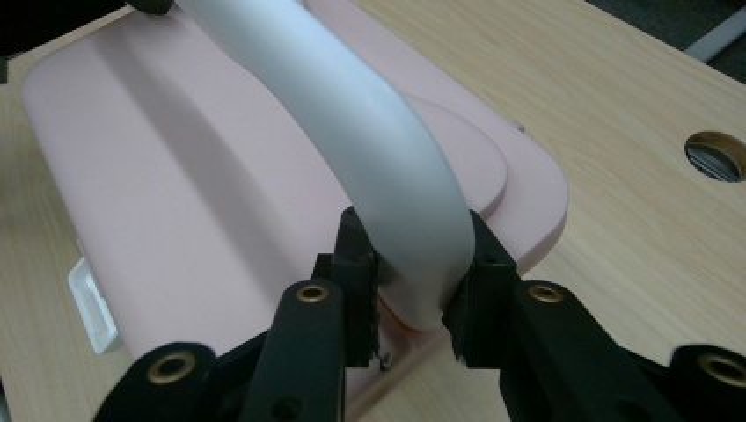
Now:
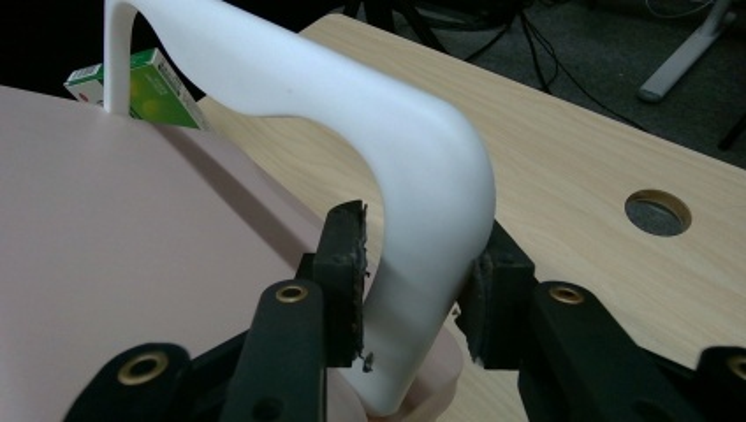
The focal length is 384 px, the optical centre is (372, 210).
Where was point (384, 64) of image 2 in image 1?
out of view
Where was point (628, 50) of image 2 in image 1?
[664, 18]
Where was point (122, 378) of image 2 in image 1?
on the gripper
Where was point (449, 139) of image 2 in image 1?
moved
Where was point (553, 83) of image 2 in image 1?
hidden
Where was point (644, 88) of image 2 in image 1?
hidden
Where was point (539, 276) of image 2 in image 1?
[582, 204]
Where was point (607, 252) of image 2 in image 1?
[659, 189]
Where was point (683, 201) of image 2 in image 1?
out of view
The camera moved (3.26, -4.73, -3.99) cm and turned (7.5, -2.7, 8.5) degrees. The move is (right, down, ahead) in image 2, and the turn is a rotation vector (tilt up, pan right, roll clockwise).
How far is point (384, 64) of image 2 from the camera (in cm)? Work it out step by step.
In image 1: out of view, so can't triangulate
Depth by eye ~ 52.5 cm
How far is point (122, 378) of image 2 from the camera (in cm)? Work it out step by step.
In image 1: it moves with the camera, so can't triangulate
Depth by eye ~ 5.5 cm
